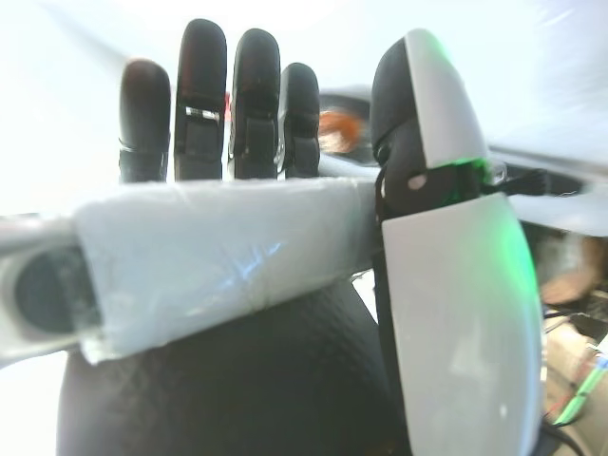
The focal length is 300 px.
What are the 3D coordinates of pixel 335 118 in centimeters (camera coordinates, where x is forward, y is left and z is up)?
(23.3, -2.3, 9.8)

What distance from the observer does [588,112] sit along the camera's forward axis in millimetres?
164

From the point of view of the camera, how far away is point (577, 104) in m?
0.159

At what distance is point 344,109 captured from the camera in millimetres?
233

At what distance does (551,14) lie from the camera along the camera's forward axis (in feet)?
0.356

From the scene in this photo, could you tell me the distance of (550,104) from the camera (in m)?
0.167

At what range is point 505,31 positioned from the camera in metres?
0.124

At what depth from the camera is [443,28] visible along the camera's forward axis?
0.135m

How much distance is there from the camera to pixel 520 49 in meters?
0.132

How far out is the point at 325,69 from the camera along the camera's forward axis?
200mm
